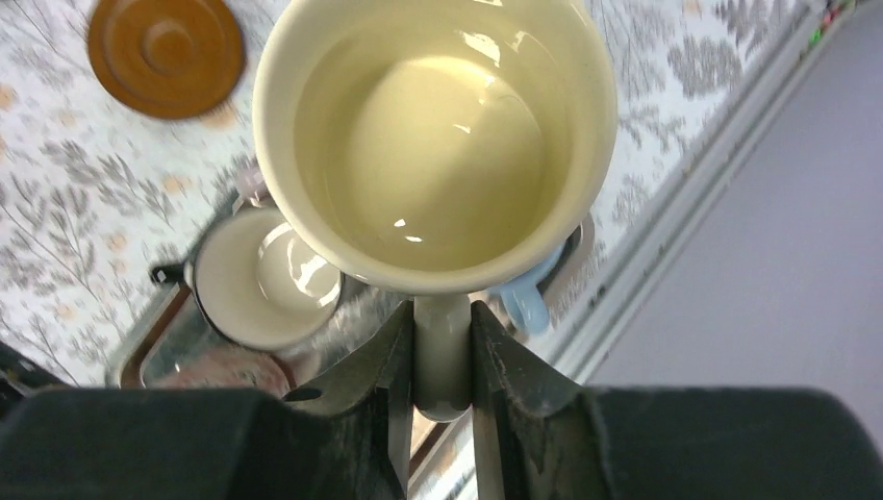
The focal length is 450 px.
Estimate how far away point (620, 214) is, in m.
0.385
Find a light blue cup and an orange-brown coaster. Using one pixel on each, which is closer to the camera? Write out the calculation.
Light blue cup: at (520, 294), depth ≈ 30.0 cm
Orange-brown coaster: at (167, 52), depth ≈ 33.9 cm
Depths: 30.0 < 33.9
Closer: light blue cup
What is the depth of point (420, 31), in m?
0.132
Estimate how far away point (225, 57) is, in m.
0.341
